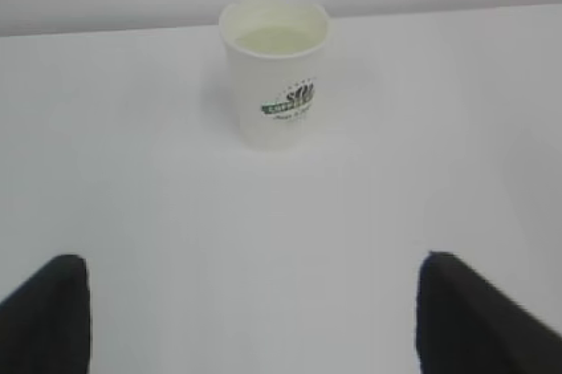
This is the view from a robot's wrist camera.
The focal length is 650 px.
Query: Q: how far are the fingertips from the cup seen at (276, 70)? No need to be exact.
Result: 14 inches away.
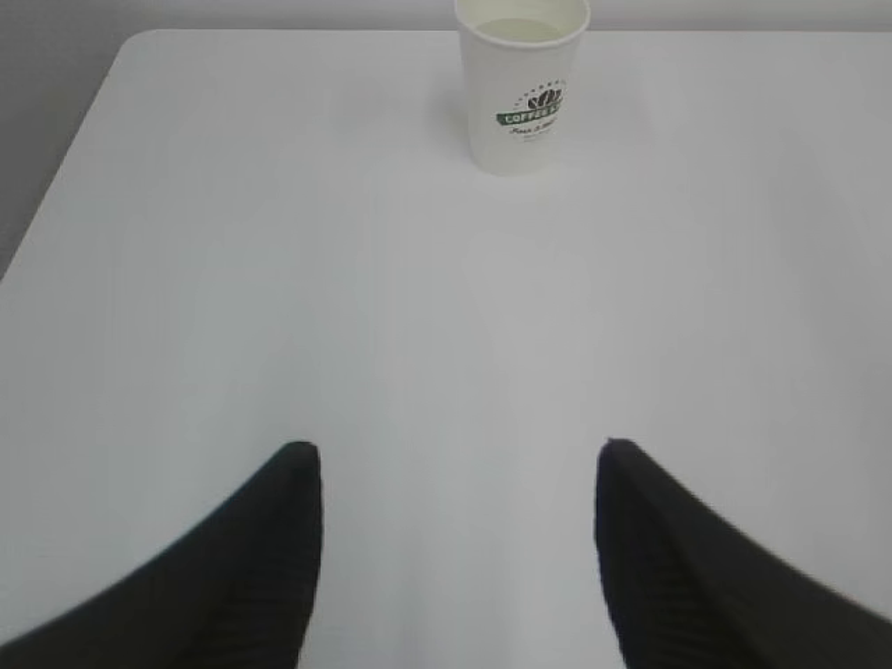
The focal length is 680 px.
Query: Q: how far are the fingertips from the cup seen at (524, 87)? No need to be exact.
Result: 14 inches away.
